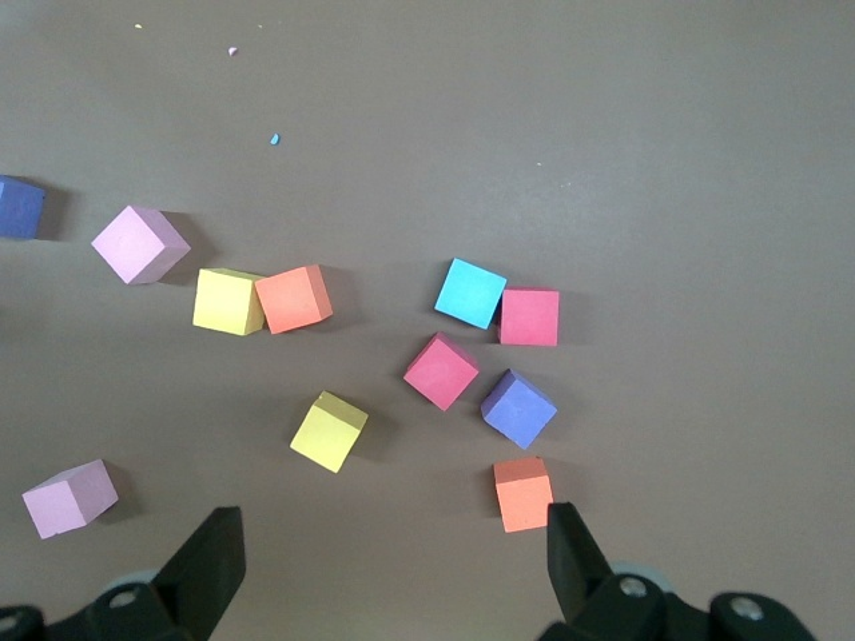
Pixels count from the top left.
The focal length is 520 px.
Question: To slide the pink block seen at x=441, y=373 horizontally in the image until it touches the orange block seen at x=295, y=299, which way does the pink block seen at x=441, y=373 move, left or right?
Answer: Left

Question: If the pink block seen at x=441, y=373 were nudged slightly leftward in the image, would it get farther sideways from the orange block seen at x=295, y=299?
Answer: No

